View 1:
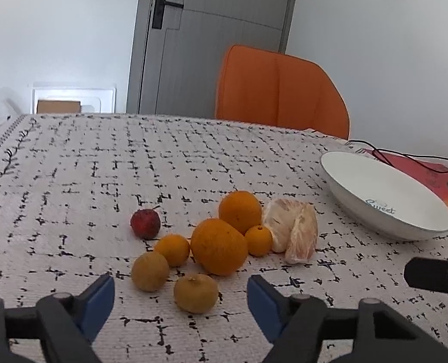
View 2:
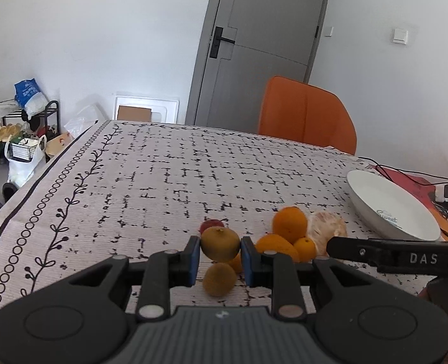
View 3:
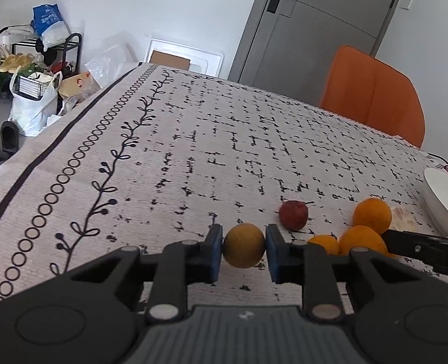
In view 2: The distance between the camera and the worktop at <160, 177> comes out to 303 mm.
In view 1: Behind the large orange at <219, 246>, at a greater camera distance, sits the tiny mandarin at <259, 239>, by 37 mm.
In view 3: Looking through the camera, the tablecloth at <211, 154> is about 272 mm away.
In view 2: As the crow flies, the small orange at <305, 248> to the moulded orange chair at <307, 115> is 768 mm.
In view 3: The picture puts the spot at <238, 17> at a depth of 1434 mm.
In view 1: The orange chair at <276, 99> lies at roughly 936 mm from the camera.
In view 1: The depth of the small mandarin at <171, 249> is 222 mm.
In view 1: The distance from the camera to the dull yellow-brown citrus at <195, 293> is 188 mm.
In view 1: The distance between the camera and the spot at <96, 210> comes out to 267 mm.
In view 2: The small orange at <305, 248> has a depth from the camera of 218 mm.
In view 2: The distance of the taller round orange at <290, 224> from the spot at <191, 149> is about 238 mm.
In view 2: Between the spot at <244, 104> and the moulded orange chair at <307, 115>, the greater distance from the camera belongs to the spot at <244, 104>.
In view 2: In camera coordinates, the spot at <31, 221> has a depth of 177 mm.
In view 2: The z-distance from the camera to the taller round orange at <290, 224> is 231 mm.
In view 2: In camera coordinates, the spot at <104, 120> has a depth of 457 mm.
